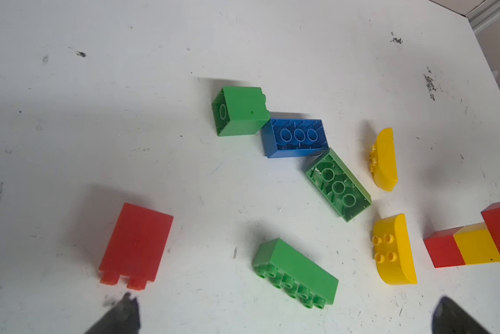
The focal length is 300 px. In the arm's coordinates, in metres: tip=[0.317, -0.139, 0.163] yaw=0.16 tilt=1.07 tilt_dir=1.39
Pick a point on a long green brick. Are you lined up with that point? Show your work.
Long green brick: at (293, 272)
Where the gripper would land if lowered vertically: (172, 316)
Error right in the image ~ 0.077 m
Error up in the image ~ 0.027 m
Image right, in the arm's axes = (cos(yaw), sin(yaw)) = (cos(0.16), sin(0.16)) = (0.987, 0.159)
Image up, in the arm's axes = (-sin(yaw), cos(yaw)) = (-0.159, 0.987)
Move = error right * image right + error up * image up = 0.077 * (0.987, 0.159) + 0.027 * (-0.159, 0.987) = (0.072, 0.039) m
Goal = tip + move = (0.317, -0.139) + (0.072, 0.039) = (0.389, -0.100) m
Distance to move = sqrt(0.072**2 + 0.039**2) = 0.082 m
Lined up (within 0.02 m)? 0.082 >= 0.02, so no
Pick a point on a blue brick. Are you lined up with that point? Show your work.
Blue brick: at (290, 137)
Where the gripper would land if lowered vertically: (172, 316)
Error right in the image ~ 0.082 m
Error up in the image ~ 0.142 m
Image right, in the arm's axes = (cos(yaw), sin(yaw)) = (cos(0.16), sin(0.16)) = (0.987, 0.159)
Image up, in the arm's axes = (-sin(yaw), cos(yaw)) = (-0.159, 0.987)
Move = error right * image right + error up * image up = 0.082 * (0.987, 0.159) + 0.142 * (-0.159, 0.987) = (0.058, 0.153) m
Goal = tip + move = (0.317, -0.139) + (0.058, 0.153) = (0.375, 0.014) m
Distance to move = sqrt(0.058**2 + 0.153**2) = 0.164 m
Lined up (within 0.02 m)? 0.164 >= 0.02, so no
